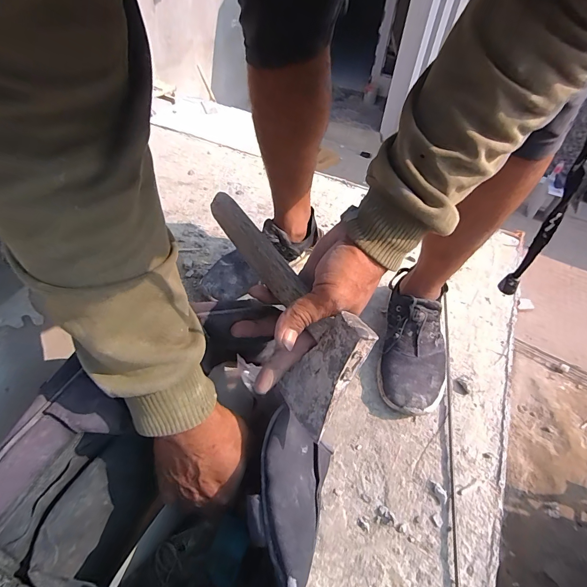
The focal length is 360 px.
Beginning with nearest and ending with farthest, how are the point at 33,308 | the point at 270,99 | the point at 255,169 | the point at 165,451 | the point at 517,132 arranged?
the point at 517,132, the point at 165,451, the point at 33,308, the point at 270,99, the point at 255,169

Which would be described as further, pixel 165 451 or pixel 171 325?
pixel 165 451

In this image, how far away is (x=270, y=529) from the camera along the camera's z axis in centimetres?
29.1

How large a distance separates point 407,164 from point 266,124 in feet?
1.120

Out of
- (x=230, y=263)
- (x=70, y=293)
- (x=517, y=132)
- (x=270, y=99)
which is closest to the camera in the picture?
(x=70, y=293)

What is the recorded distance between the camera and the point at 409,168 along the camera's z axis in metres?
0.283

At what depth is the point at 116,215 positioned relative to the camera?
0.219 metres

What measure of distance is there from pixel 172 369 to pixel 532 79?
324mm

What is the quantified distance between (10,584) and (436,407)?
565 millimetres

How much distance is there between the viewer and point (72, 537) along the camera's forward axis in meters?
0.358

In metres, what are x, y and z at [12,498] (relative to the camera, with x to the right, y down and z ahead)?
(-0.199, 0.145, 0.255)

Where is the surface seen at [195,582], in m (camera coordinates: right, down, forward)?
(-0.115, 0.340, 0.419)

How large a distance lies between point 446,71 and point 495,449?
555 mm

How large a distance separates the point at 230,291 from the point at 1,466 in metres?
0.461

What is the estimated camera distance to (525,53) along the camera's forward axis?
239 millimetres

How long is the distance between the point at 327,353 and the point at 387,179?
0.498ft

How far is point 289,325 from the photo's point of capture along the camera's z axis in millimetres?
309

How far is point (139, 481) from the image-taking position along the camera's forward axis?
0.397 metres

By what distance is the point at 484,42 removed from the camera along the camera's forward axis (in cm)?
25.1

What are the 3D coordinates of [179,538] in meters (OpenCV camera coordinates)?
(-0.139, 0.300, 0.436)

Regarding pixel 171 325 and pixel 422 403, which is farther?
pixel 422 403

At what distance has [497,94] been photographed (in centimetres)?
24.7

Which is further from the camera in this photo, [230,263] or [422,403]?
[230,263]
